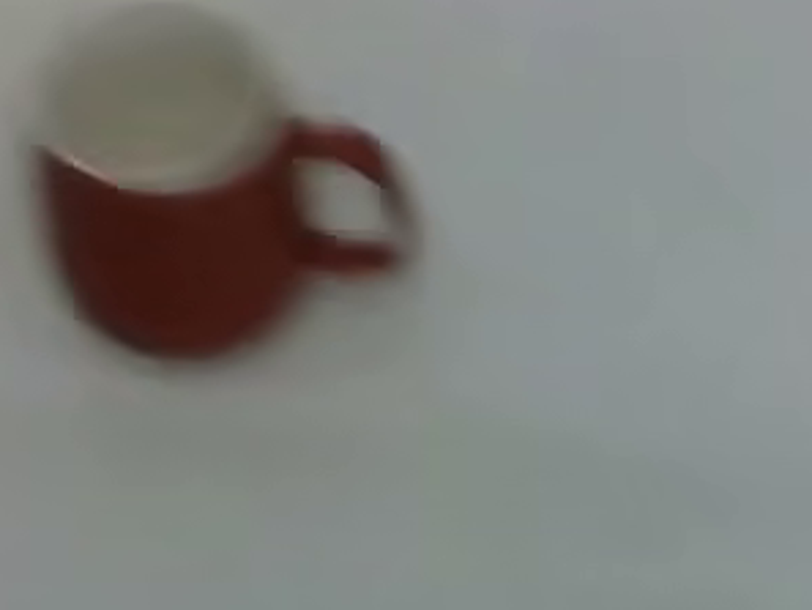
How far away from the viewer does the red cup sit?
Approx. 51 cm
I need the width of the red cup.
Approx. 9 cm
